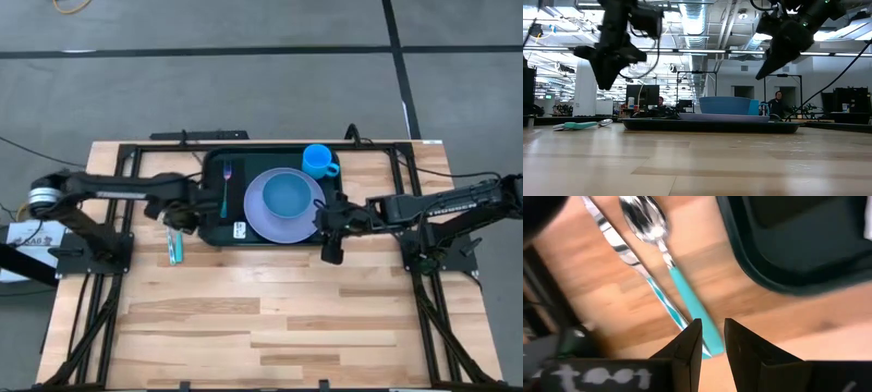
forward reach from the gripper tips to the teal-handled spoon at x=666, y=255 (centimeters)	9.2
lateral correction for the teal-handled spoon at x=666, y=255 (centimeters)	left by 4.4
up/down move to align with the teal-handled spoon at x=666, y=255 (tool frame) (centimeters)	up by 3.2
